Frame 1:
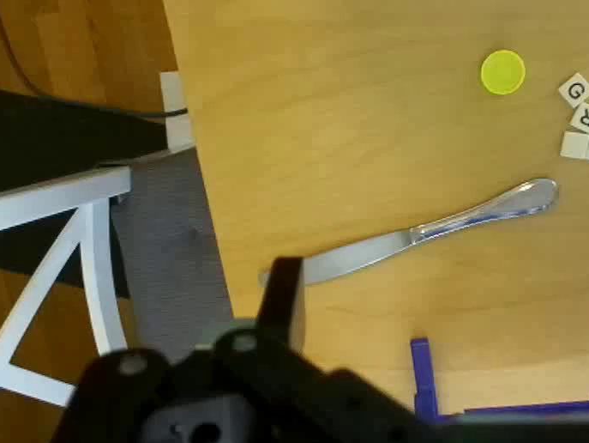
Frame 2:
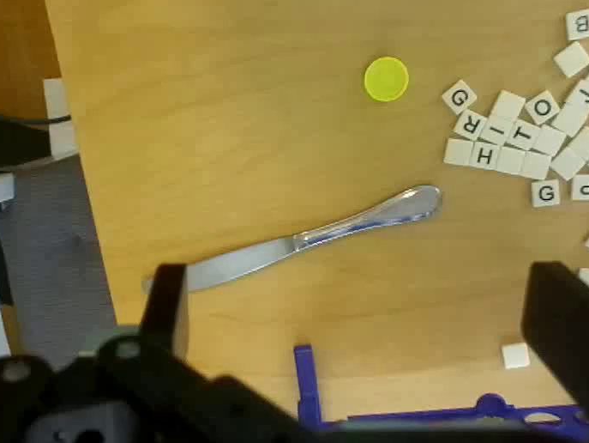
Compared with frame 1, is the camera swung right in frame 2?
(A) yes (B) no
A
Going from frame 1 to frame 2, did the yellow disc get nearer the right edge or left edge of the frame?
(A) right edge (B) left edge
B
